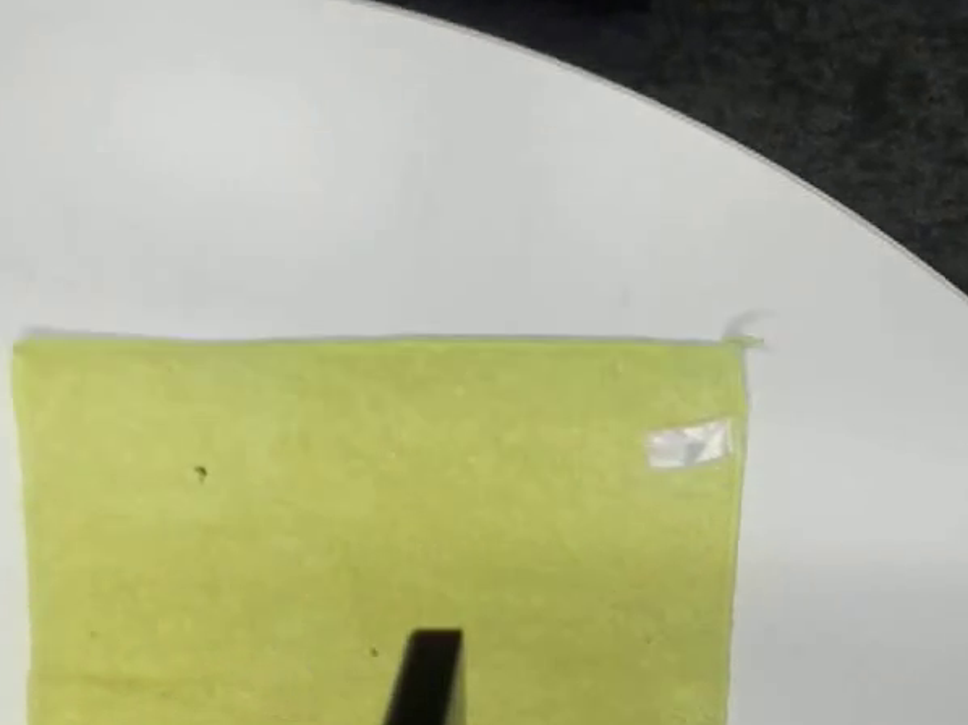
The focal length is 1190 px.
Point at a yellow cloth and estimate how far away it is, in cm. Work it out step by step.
Position in the image: (394, 536)
Edge pixels: (30, 636), (726, 638)
Size in pixels = sqrt((726 - 30)^2 + (638 - 636)^2) = 696 px
Actual size: about 31.5 cm
Depth = focal length * actual size / size in pixels = 1190 * 31.5 / 696 = 53.9 cm
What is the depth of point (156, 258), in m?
0.507
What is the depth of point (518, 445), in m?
0.524
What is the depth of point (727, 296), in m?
0.511
